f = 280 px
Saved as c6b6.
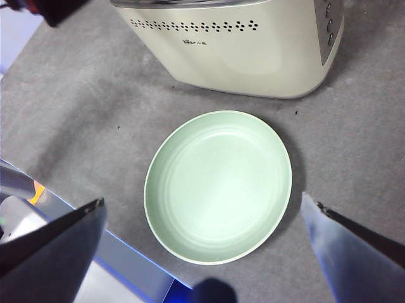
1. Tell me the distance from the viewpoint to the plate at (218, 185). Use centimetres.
About 37.8 cm.
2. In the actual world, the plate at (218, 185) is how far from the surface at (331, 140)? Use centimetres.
About 15.0 cm.
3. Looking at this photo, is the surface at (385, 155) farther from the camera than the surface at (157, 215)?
No.
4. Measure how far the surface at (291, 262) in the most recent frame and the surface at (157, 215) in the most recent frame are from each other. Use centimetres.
About 17.8 cm.
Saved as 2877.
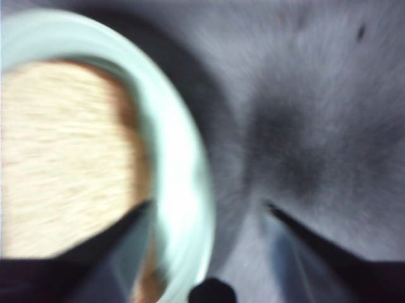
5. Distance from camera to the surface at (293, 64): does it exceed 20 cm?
No.
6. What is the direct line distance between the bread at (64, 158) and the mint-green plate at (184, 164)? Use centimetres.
About 7.5 cm.
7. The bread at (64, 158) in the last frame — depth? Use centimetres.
About 17.4 cm.
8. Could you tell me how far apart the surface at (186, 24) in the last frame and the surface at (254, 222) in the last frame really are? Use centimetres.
About 11.3 cm.
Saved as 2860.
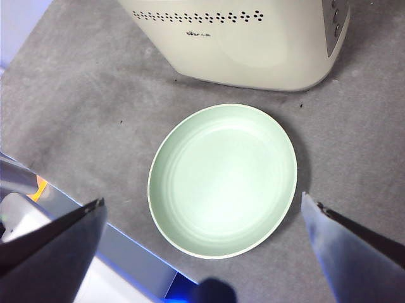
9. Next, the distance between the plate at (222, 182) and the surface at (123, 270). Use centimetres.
About 18.8 cm.
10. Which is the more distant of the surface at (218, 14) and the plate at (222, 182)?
The plate at (222, 182).
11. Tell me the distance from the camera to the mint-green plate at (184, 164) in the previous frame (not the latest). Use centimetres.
About 16.3 cm.
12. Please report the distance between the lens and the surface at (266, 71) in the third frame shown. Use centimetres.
About 34.1 cm.
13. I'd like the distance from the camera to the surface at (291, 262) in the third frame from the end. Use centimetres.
About 31.2 cm.
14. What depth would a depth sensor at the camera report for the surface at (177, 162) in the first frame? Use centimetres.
About 41.5 cm.
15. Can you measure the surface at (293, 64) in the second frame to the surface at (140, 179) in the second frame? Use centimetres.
About 10.1 cm.
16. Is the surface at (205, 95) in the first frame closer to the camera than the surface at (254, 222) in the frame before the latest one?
No.
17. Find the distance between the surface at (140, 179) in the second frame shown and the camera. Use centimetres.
About 16.3 cm.
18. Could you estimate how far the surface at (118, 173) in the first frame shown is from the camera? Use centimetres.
About 46.5 cm.
